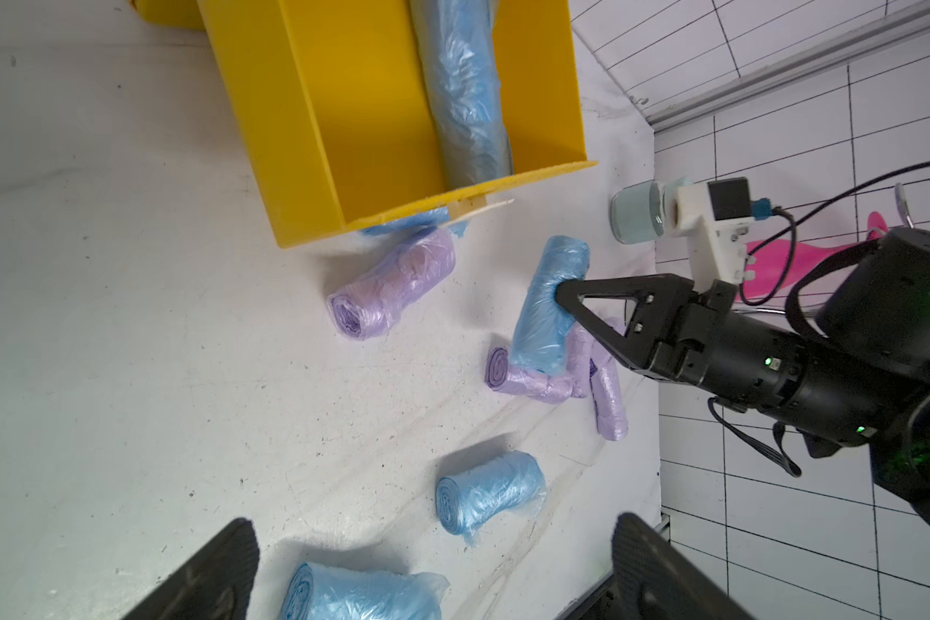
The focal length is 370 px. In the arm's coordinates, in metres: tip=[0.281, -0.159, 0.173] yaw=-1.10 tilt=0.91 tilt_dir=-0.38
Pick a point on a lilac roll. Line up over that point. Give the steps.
Lilac roll: at (365, 305)
Going straight down, the gripper lands at: (234, 434)
Error right in the image ≈ 0.063 m
Error up in the image ≈ 0.070 m
Image right, in the arm's axes = (cos(yaw), sin(yaw)) = (cos(-1.10), sin(-1.10)) = (0.454, -0.891)
Image up, in the arm's axes = (-sin(yaw), cos(yaw)) = (0.891, 0.454)
Move = error right · image right + error up · image up = 0.063 · (0.454, -0.891) + 0.070 · (0.891, 0.454) = (0.091, -0.024) m
Goal = tip + move = (0.281, -0.159) + (0.091, -0.024) = (0.372, -0.183) m
Length of the move = √(0.091² + (-0.024)²) = 0.094 m
Lined up to begin with (within 0.02 m)? 0.094 ≥ 0.02, so no
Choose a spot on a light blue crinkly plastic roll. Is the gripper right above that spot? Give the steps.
Light blue crinkly plastic roll: at (496, 487)
Going straight down, the gripper lands at: (234, 434)
Error right in the image ≈ 0.195 m
Error up in the image ≈ -0.063 m
Image right, in the arm's axes = (cos(yaw), sin(yaw)) = (cos(-1.10), sin(-1.10)) = (0.454, -0.891)
Image up, in the arm's axes = (-sin(yaw), cos(yaw)) = (0.891, 0.454)
Move = error right · image right + error up · image up = 0.195 · (0.454, -0.891) + (-0.063) · (0.891, 0.454) = (0.032, -0.202) m
Goal = tip + move = (0.281, -0.159) + (0.032, -0.202) = (0.313, -0.361) m
Length of the move = √(0.032² + (-0.202)²) = 0.205 m
Lined up (within 0.02 m)? 0.205 ≥ 0.02, so no
